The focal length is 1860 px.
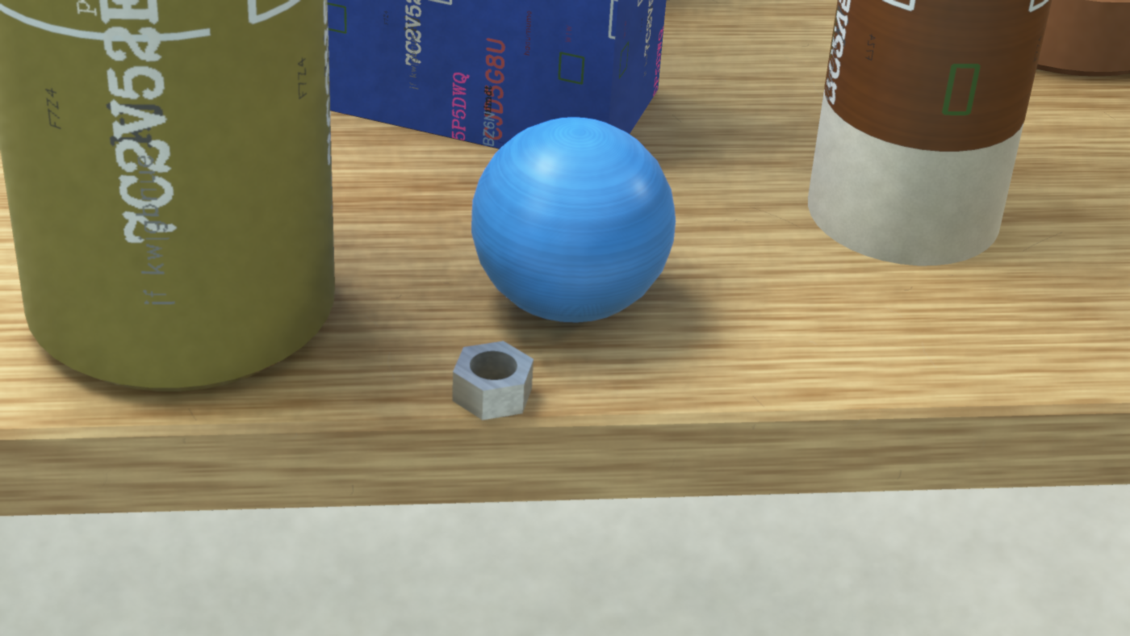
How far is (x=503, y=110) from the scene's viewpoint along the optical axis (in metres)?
0.591

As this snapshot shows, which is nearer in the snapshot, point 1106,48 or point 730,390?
point 730,390

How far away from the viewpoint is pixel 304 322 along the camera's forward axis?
0.499 m

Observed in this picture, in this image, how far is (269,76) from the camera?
44.6cm

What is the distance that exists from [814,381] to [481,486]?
96 millimetres

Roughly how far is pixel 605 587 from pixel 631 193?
1232 millimetres

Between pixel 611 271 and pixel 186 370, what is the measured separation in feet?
0.374

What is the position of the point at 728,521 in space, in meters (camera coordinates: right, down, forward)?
(0.156, 0.194, 1.775)

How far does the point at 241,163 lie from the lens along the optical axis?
45.4cm

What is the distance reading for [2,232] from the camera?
1.802ft

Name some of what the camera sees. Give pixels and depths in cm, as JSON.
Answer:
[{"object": "ball", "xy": [573, 219], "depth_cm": 49.0}]

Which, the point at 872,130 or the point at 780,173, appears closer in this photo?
the point at 872,130

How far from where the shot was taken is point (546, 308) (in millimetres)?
506

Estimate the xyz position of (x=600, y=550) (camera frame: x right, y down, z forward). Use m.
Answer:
(0.033, 0.216, 1.734)

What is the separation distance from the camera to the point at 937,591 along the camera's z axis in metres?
1.713

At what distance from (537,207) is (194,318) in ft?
0.307

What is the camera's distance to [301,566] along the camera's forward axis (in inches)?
66.78

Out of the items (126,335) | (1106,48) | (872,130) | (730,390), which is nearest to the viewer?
(126,335)
